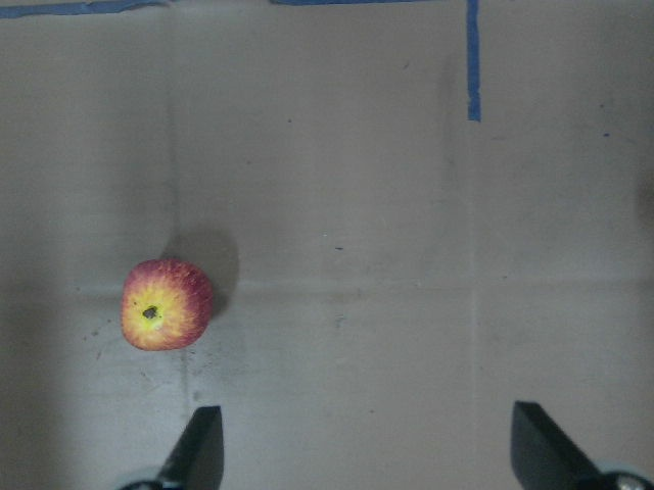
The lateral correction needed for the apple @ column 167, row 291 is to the left.
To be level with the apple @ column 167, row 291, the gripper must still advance 17 centimeters.
